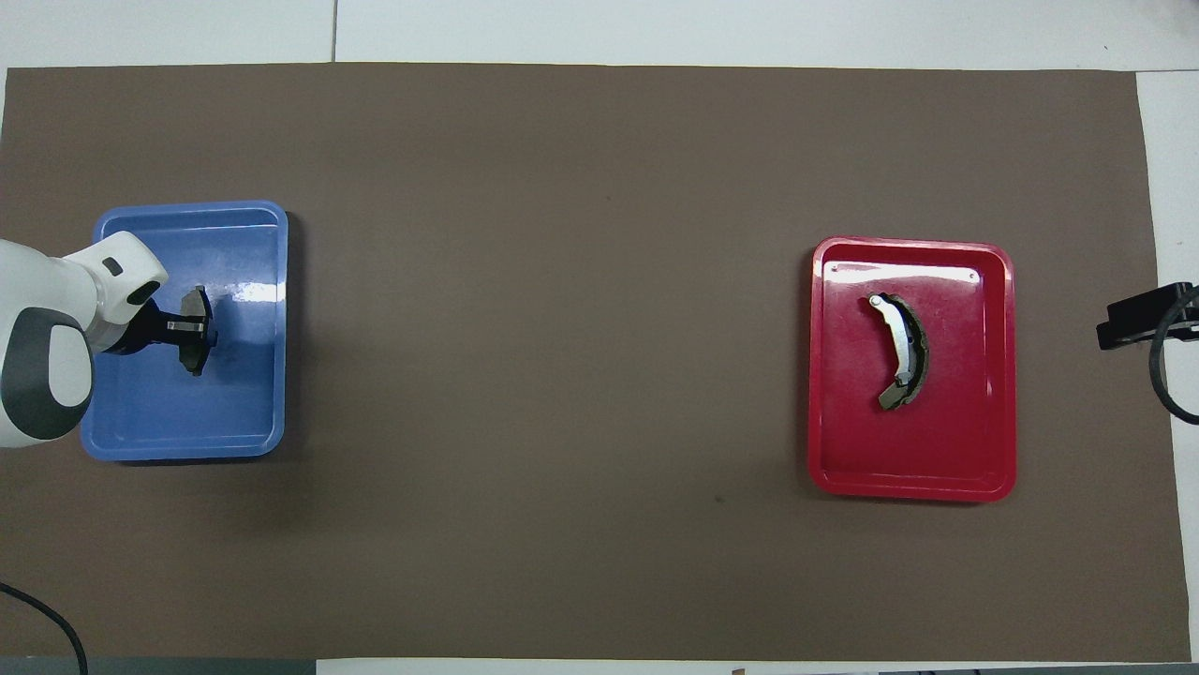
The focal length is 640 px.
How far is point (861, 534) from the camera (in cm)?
83.4
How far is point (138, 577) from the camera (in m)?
0.81
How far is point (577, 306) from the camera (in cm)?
86.4
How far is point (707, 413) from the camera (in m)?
0.84
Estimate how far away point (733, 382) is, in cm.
85.1
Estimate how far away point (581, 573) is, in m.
0.82
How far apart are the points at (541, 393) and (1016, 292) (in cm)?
63.6
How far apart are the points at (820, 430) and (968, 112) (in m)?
0.49
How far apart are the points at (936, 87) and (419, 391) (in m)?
0.82
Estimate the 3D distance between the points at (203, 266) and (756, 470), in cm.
79.0
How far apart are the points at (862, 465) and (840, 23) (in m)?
0.62
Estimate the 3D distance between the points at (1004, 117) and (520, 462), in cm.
81.2
